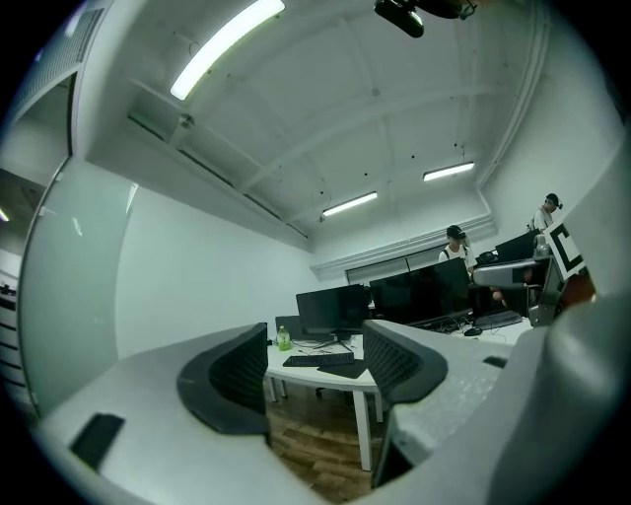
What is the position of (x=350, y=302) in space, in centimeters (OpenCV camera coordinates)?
(24.8, 37.0, 102.8)

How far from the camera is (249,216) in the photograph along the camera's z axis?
298.0cm

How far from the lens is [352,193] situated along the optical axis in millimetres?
3274

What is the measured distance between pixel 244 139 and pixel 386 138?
7.931ft

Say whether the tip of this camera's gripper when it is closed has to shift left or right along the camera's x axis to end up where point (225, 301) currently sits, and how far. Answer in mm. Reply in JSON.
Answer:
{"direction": "left", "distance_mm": 1258}

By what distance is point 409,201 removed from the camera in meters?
3.587

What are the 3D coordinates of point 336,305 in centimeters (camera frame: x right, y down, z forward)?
(15.6, 40.9, 108.1)

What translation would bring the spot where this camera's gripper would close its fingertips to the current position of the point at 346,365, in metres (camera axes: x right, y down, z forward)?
(0.159, 0.575, 0.582)

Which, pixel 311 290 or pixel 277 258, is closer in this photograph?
pixel 277 258

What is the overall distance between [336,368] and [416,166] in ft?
12.048

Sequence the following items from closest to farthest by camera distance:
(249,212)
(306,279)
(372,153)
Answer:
(372,153)
(249,212)
(306,279)

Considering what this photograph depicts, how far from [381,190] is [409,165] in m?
0.915

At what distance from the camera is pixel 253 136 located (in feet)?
6.253

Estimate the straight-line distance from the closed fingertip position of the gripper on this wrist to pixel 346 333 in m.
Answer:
1.082

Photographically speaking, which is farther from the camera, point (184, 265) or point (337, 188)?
point (337, 188)

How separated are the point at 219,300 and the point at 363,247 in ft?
11.685

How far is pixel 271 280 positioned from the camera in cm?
276.7

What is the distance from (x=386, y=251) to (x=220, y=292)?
3.623m

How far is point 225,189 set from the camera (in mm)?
2478

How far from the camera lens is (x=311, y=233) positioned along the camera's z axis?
4.918 meters

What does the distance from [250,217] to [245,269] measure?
1.266m

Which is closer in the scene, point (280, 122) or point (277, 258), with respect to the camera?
point (280, 122)

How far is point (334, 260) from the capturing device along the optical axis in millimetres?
4053

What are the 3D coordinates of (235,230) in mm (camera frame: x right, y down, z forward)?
(-1364, -353, 2320)

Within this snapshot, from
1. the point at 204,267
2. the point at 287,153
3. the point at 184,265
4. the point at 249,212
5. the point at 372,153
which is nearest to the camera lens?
the point at 184,265

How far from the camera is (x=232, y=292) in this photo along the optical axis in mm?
1953

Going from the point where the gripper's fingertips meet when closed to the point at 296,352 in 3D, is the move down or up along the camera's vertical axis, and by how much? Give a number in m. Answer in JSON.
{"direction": "down", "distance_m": 0.732}
